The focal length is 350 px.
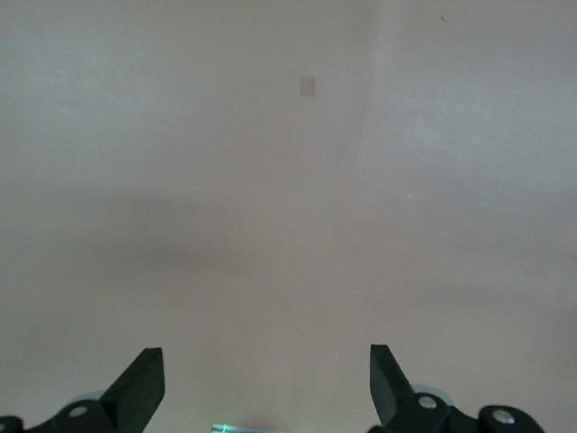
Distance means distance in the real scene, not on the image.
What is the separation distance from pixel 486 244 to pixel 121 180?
25.08 inches

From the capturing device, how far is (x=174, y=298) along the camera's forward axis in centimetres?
62.7

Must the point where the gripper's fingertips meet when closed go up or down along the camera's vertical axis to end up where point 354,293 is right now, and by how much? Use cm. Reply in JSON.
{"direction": "down", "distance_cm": 6.9}

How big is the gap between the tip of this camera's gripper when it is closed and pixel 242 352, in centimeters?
52.5

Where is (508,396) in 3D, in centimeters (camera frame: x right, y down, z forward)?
(41.8, 34.0, 66.8)

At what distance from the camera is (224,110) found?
0.562 m

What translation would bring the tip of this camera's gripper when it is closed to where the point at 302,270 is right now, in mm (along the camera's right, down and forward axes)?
(30, 25, 452)

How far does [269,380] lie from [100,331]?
0.326 m

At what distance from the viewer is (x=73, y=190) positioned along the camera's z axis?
1.929ft

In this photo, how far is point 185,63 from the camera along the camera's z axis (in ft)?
1.795

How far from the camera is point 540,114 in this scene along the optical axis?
1.846ft

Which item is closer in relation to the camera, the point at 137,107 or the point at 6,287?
the point at 137,107

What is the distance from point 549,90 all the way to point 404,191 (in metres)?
0.277

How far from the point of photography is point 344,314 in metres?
0.633

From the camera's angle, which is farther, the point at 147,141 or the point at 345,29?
the point at 147,141

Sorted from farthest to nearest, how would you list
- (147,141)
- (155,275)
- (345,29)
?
(155,275) > (147,141) > (345,29)

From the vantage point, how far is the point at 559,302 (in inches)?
24.76

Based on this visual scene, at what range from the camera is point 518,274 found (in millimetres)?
618

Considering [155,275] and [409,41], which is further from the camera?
[155,275]

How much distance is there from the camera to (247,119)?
0.564m

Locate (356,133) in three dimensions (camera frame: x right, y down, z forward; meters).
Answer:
(0.106, -0.142, 0.569)

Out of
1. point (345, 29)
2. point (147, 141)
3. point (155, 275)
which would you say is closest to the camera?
point (345, 29)

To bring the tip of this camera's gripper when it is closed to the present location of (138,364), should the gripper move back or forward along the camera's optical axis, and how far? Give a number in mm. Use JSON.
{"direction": "back", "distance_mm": 30}

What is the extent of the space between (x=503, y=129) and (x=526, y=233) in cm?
18.5

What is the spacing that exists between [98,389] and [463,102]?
2.737 feet

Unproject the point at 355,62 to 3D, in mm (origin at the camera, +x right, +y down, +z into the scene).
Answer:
(101, -248, 547)

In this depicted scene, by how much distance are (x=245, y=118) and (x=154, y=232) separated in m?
0.249
